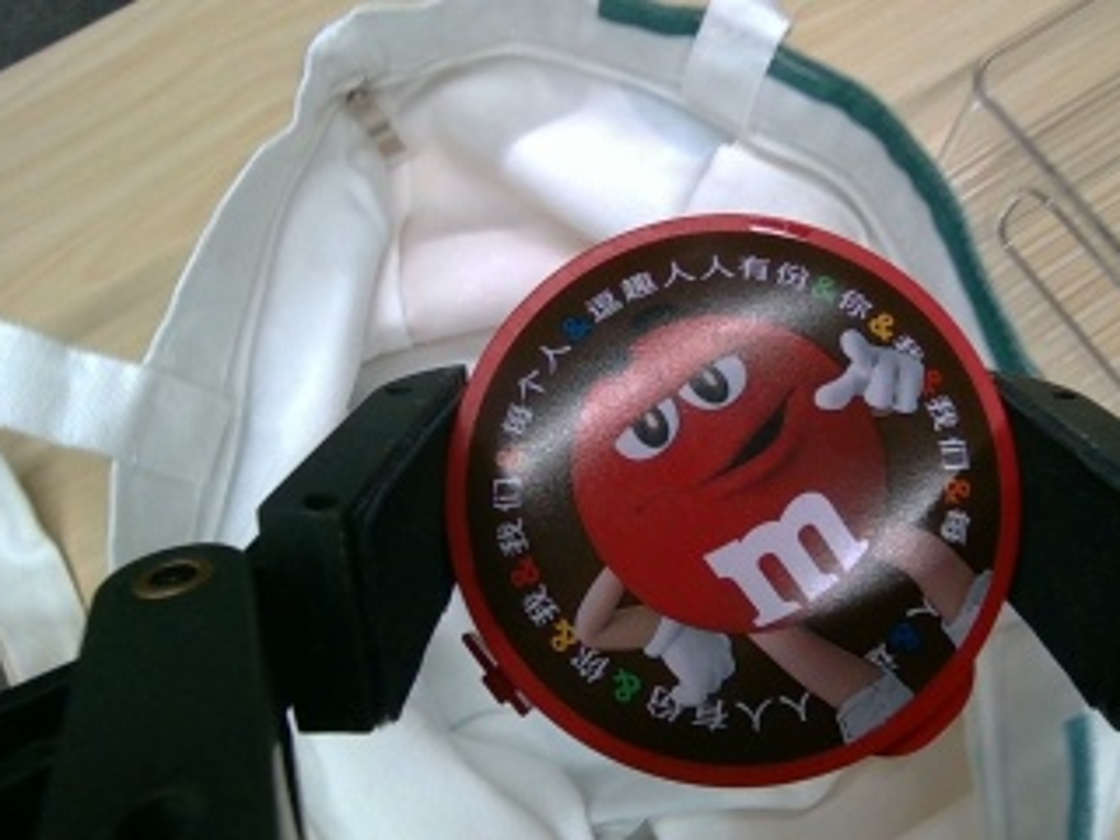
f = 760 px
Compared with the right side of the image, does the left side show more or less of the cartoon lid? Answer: Less
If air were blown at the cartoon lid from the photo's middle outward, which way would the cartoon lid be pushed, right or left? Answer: Right
